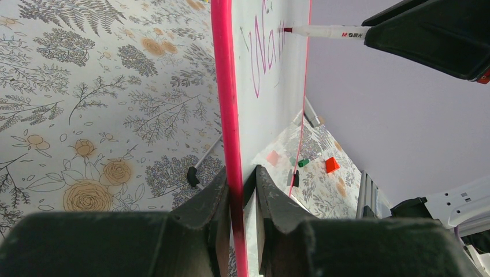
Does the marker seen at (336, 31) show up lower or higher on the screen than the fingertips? higher
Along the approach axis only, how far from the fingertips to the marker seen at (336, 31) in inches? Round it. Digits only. 4
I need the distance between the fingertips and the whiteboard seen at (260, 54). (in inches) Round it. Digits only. 3
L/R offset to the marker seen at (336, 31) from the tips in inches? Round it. right by 3
